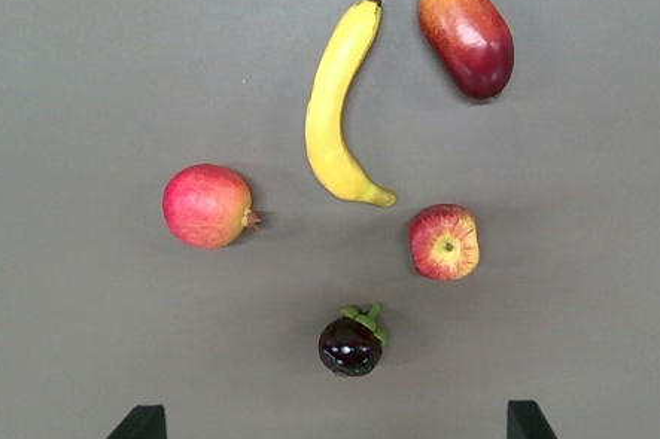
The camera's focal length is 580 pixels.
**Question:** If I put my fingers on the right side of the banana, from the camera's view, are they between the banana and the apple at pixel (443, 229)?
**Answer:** yes

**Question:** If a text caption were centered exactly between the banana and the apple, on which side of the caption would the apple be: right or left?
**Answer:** right

